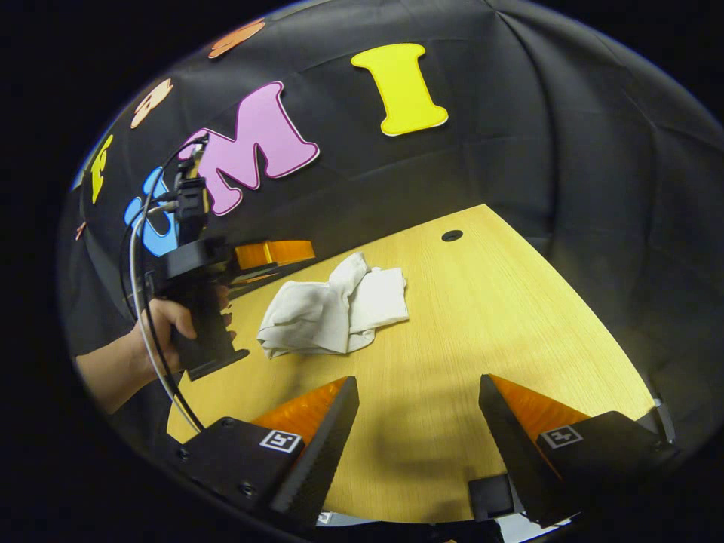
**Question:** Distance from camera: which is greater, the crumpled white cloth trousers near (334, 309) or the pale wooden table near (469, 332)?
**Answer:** crumpled white cloth trousers

